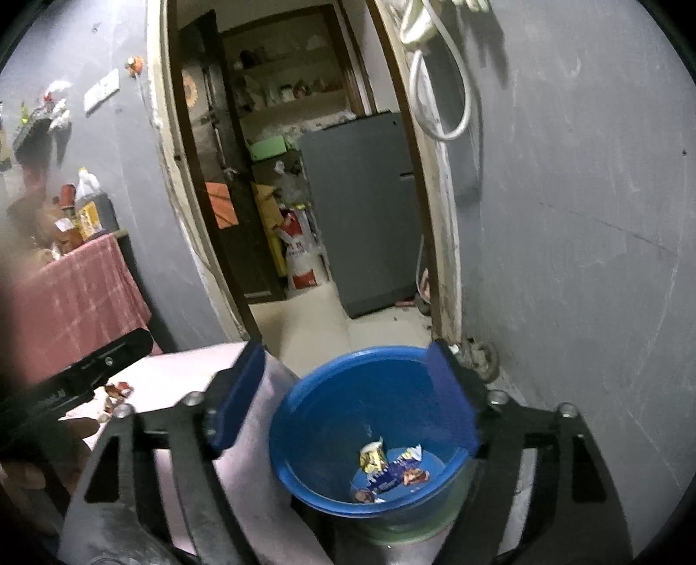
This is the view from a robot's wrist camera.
What's the distance between the blue tub at (391, 373) and the surface at (389, 93)? Round it.
=> 54 in
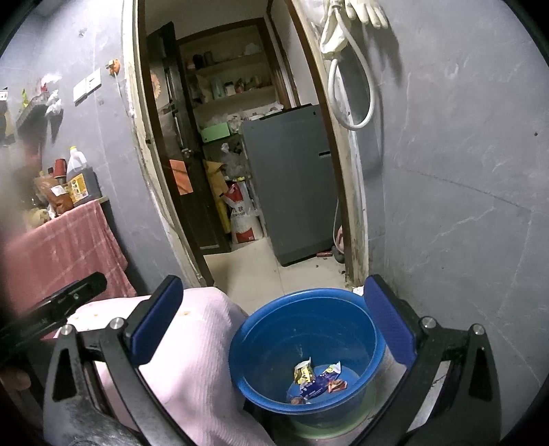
What's the distance between the pink cushion at (191, 360) and the blue plastic basin at (305, 345)? Round it.
=> 13 in
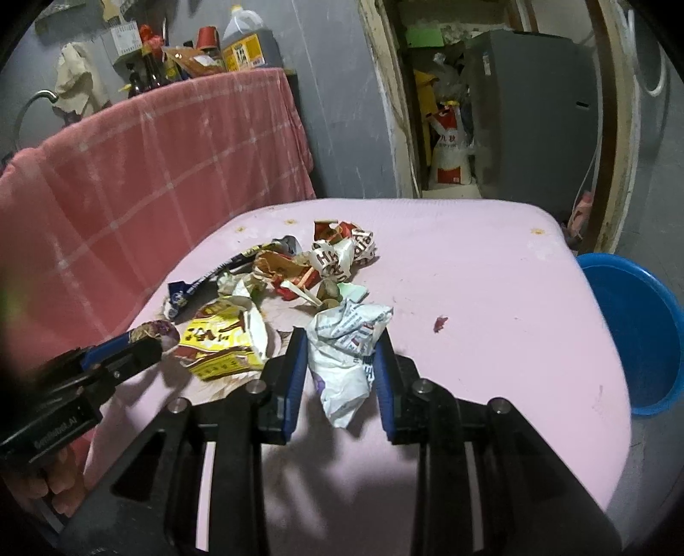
What's the distance between the pink checked cloth at (150, 171) and the crumpled white printed wrapper at (346, 351)? Round it.
=> 13 in
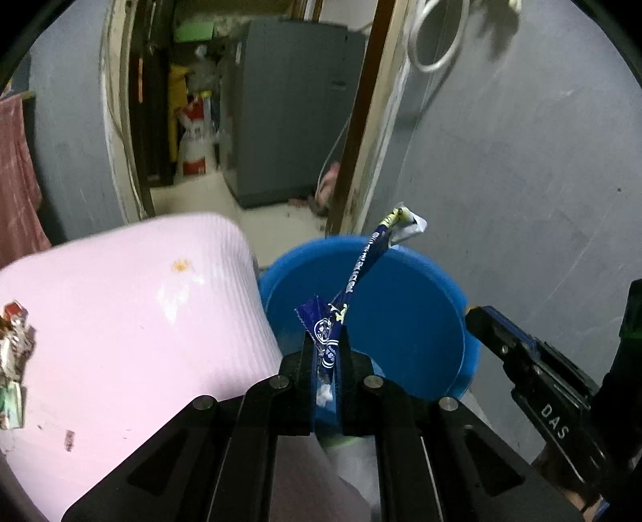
What's the distance between the blue bucket at (425, 281) and the grey appliance at (289, 120)? Round it.
=> 33 in
